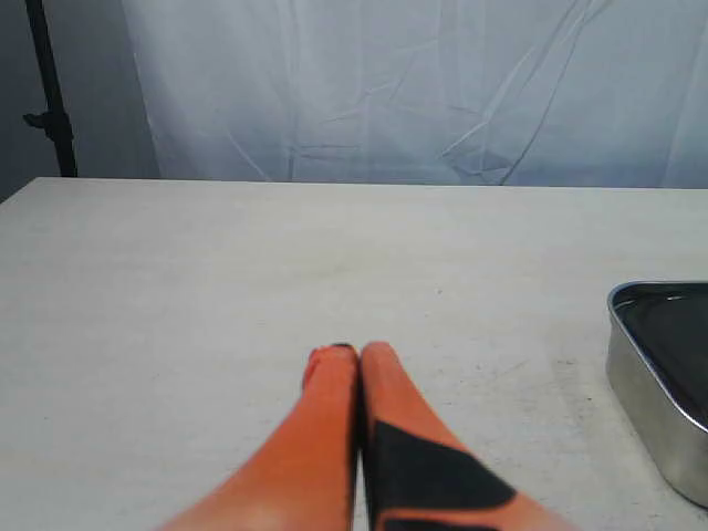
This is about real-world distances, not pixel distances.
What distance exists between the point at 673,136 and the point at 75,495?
75.7 cm

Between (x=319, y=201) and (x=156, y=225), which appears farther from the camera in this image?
(x=319, y=201)

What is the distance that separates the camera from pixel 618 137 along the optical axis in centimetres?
72.2

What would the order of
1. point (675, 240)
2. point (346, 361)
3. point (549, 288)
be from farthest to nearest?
point (675, 240) > point (549, 288) > point (346, 361)

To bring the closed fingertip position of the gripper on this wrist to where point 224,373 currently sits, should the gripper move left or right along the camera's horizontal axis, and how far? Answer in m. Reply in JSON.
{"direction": "left", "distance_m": 0.095}

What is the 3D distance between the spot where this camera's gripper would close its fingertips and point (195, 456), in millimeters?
258

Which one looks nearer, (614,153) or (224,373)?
(224,373)

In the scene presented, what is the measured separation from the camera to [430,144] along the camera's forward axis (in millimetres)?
738

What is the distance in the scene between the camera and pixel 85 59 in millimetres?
717

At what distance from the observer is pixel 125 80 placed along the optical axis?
0.726 m

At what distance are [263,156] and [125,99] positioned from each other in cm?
19.6

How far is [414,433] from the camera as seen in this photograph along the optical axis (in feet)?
0.264

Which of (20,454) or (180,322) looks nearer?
(20,454)

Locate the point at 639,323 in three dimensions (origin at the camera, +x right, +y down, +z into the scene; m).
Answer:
(0.189, 0.054, 0.361)

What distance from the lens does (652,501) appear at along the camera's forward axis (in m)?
0.311

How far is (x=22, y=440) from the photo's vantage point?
0.347 meters

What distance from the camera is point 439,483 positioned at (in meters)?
0.067

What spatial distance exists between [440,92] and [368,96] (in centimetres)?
9.3

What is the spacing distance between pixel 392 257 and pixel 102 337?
0.872ft

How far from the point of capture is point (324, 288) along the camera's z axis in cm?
49.2

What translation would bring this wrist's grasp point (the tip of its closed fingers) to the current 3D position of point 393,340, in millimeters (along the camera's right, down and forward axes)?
(31, 47, 310)

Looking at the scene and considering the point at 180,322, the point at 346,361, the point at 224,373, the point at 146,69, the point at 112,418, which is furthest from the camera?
the point at 146,69

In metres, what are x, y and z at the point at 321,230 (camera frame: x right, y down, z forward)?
(-0.033, -0.011, 0.586)

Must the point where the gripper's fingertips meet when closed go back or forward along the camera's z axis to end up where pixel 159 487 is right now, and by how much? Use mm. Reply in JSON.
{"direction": "forward", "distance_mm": 199}

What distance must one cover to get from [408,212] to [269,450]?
1.826ft

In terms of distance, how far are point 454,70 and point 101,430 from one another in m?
0.556

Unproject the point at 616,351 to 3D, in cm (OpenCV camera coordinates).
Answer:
(17.9, 7.5, 37.2)
